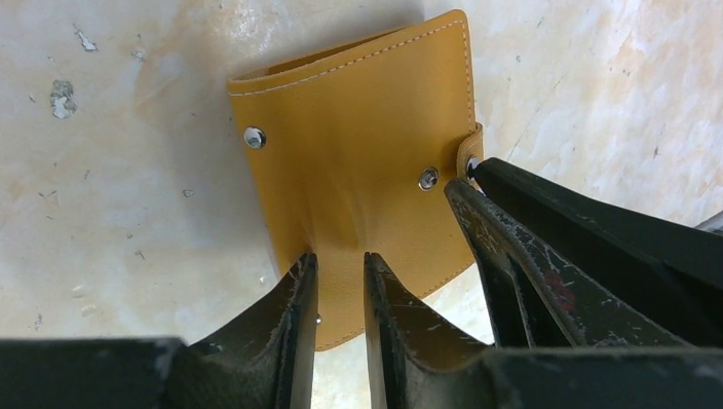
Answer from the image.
(1) Any idea how far the card holder @ (359, 135) is from the spot at (142, 30), in centimeters?
Solution: 6.6
(2) what depth is the spot at (558, 289) at
(in centimeters)
Solution: 10.0
(3) Is distance camera to the card holder @ (359, 135) smaller than 20 centimetres? Yes or no?
Solution: yes
(4) What's the z-distance of the spot at (315, 292) from the camera, in centimeters?
Solution: 14.0
(5) What's the range from the camera to the spot at (676, 304), in centimeters?
Solution: 10.4
